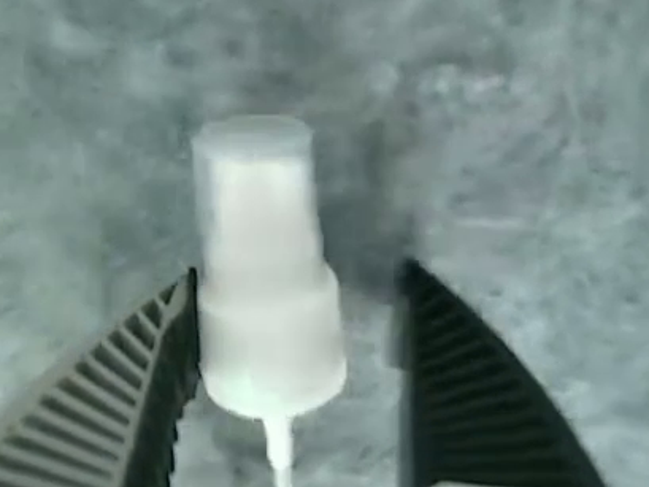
**Question:** How far from the camera would you say the surface at (511,94) is, in mm? Tell me briefly.
**Answer:** 106 millimeters.

**Question:** In this picture, how far from the camera is the surface at (429,64), in mm? Tell me briefly.
**Answer:** Looks like 103 millimeters.

**Question:** What's the depth of the surface at (48,67) in this frame, in mm? Tell me briefly.
**Answer:** Somewhere near 102 millimeters.

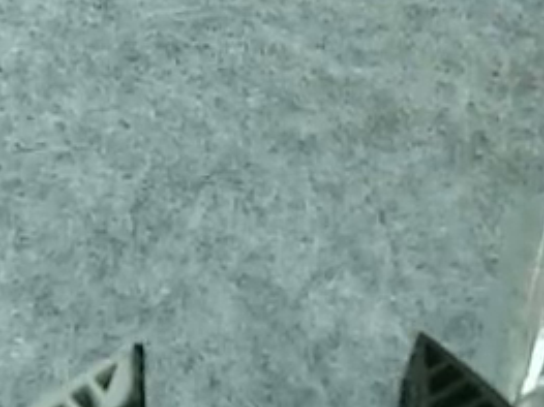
**Question:** How far from the camera would you say the surface at (61,269) is, in mm? Tell me briefly.
**Answer:** 190 millimeters.

**Question:** In this picture, how far from the camera is the surface at (216,9), in mm? Tell me briefly.
**Answer:** Looks like 213 millimeters.

**Question:** What's the depth of the surface at (75,133) in this frame, in mm? Tell me briefly.
**Answer:** Somewhere near 198 millimeters.

